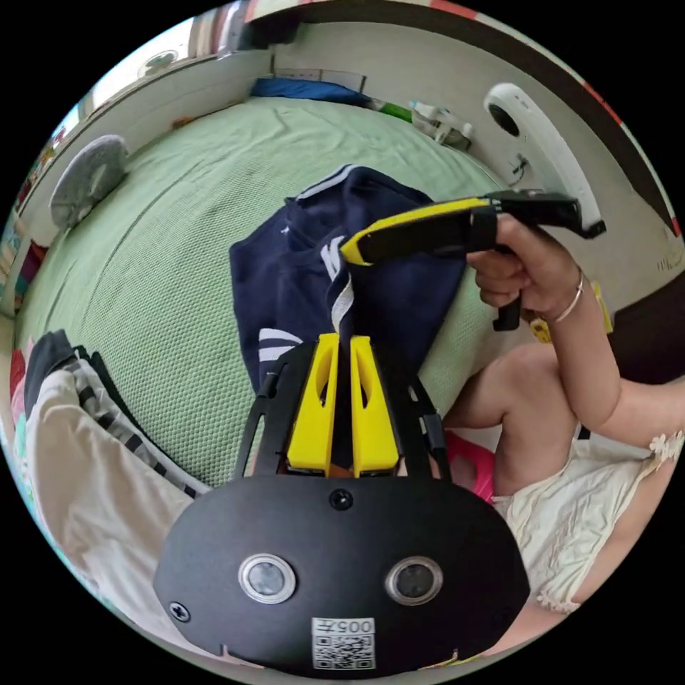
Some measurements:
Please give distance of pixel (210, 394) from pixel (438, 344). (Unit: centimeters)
33.9cm
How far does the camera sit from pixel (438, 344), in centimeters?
29.5cm
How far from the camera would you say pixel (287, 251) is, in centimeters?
26.8cm
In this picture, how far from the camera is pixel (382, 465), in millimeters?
62mm
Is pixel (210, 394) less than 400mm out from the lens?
yes
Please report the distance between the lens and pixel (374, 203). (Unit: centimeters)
29.7cm
